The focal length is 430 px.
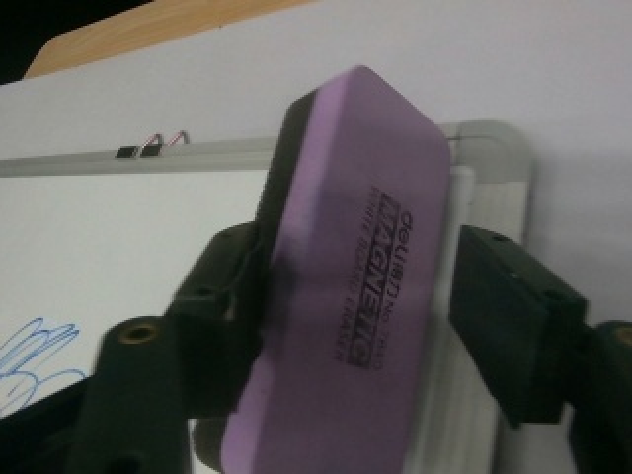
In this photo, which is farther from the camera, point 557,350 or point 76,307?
point 76,307

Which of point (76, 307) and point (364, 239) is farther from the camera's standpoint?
point (76, 307)

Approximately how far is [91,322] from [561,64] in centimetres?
24.0

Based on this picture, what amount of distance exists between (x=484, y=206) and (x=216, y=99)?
0.596ft

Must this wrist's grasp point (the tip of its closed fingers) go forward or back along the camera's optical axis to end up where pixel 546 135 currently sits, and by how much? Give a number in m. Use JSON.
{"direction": "forward", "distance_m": 0.037}

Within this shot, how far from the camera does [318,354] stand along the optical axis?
0.09 m

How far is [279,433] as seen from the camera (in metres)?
0.08

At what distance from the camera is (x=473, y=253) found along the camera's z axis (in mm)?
92

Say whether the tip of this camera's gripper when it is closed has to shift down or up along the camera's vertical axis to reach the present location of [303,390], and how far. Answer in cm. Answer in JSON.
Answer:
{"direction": "down", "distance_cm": 2.4}

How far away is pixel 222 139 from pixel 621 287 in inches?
7.66

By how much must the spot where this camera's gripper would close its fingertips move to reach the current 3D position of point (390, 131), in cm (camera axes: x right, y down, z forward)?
(1.4, -3.8, 1.7)

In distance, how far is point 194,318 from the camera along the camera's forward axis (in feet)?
0.23

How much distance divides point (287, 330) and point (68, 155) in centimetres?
29.2

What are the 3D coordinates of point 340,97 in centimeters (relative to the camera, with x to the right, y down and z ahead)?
(0.7, -3.8, 11.6)

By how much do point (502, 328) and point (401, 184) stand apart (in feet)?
0.20

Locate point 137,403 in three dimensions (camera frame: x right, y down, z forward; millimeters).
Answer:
(-21, 20, 51)

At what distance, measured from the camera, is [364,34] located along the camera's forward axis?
21.9 centimetres

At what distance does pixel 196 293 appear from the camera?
73 millimetres

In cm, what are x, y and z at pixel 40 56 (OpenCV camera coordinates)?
(-34.9, -22.9, 53.8)

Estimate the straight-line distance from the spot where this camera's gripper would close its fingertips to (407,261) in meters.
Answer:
0.01

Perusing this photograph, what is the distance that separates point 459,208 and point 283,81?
0.13m

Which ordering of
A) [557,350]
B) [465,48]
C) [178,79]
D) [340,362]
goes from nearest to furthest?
[557,350] < [340,362] < [465,48] < [178,79]

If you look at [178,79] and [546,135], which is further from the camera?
[178,79]

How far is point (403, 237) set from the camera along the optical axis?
111 millimetres

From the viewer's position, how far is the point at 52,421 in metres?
0.06

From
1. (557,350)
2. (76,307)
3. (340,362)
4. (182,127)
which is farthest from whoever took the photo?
(182,127)

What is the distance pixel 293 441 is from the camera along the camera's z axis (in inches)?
3.23
